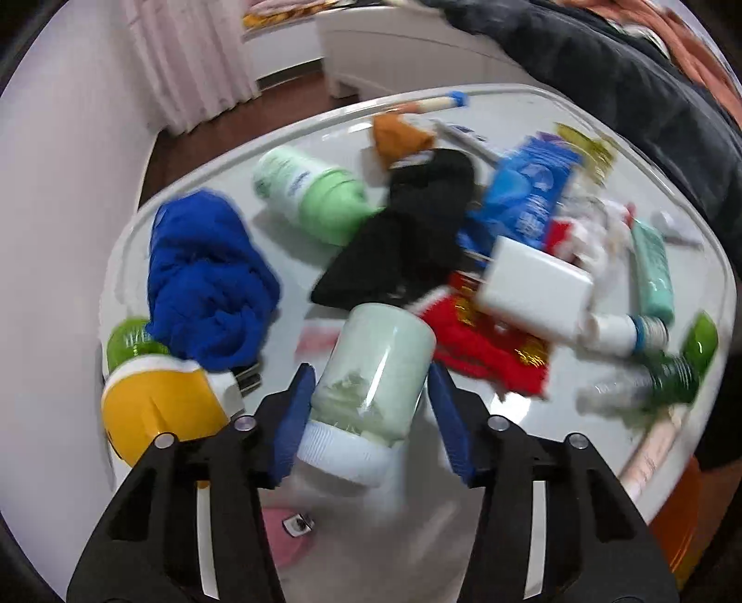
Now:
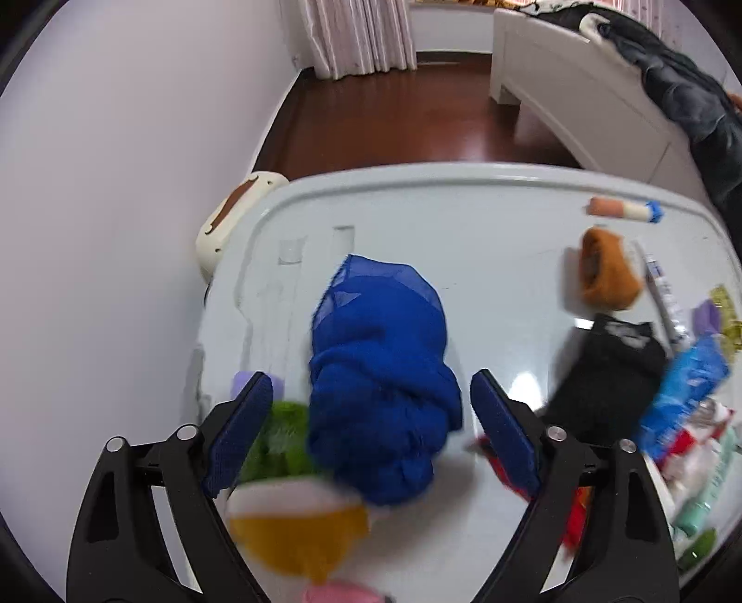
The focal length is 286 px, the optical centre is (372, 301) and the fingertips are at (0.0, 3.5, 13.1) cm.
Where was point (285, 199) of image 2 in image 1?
[143, 215]
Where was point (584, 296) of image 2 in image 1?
[380, 166]
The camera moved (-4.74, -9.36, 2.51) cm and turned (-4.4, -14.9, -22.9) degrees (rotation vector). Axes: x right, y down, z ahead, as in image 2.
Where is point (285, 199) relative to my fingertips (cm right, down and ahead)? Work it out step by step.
Match in image 1: (143, 215)
Lens distortion: too large to triangulate
Depth ≈ 23.2 cm
Right of the camera ≈ -7.7 cm
Down from the camera ≈ -9.0 cm
From the fingertips = (right, down, depth) - fingertips = (-7.7, -9.0, 23.2) - (0.0, 3.5, 13.1) = (-7.7, -12.5, 10.1) cm
Between the fingers? no
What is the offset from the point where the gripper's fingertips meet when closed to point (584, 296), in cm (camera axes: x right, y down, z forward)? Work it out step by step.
Match in image 1: (380, 166)
Lens distortion: too large to triangulate
Depth ≈ 15.2 cm
Right of the camera ≈ 14.1 cm
Down from the camera ≈ -0.3 cm
From the fingertips = (right, down, depth) - fingertips = (14.1, -0.3, 15.2) - (0.0, 3.5, 13.1) = (14.1, -3.8, 2.1) cm
Between the fingers? no
